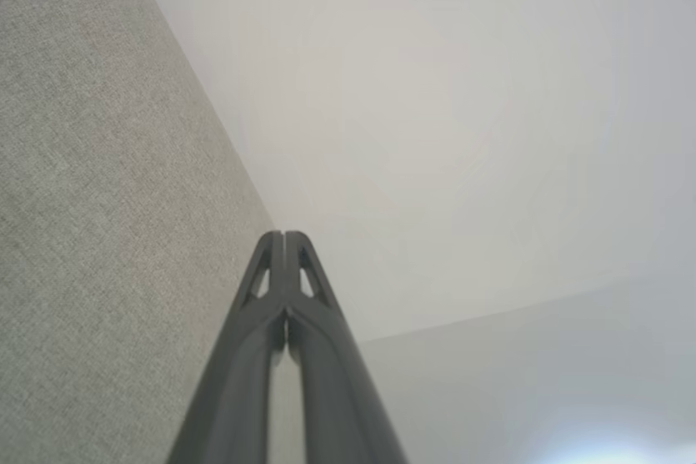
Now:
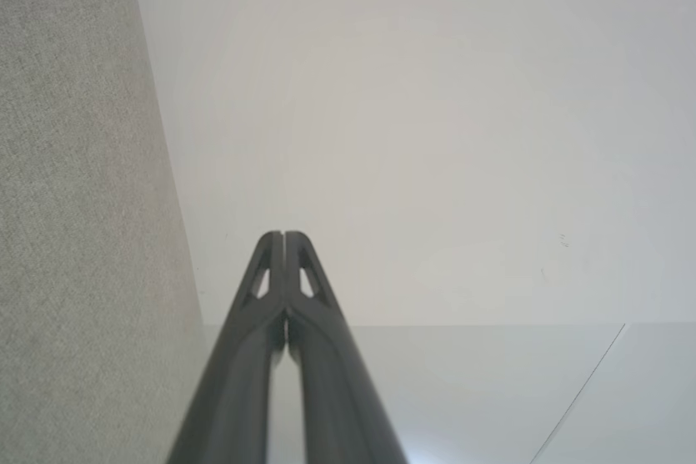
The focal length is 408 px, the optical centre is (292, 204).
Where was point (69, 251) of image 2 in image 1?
[197, 299]
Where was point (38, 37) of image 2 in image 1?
[124, 137]
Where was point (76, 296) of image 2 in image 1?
[213, 335]
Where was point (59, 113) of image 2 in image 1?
[157, 189]
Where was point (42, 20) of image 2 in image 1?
[123, 122]
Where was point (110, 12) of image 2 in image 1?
[172, 93]
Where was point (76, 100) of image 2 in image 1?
[166, 175]
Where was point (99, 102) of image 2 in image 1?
[185, 169]
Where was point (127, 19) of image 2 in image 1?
[187, 93]
